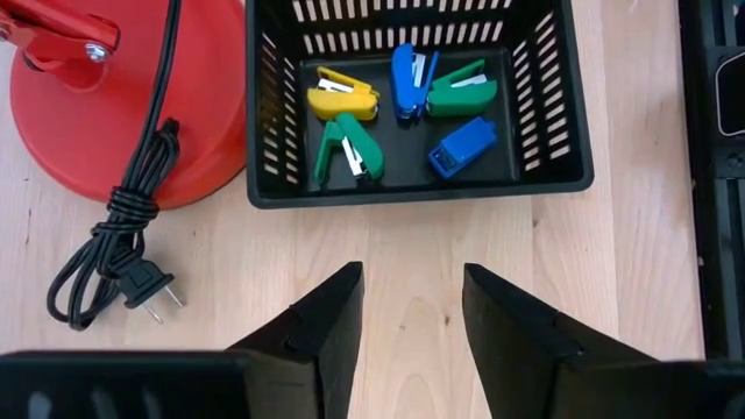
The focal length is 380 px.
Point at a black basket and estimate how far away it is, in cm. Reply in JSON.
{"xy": [306, 34], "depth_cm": 21.2}
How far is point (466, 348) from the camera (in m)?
0.212
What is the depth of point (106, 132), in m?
0.204
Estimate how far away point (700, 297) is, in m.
0.215
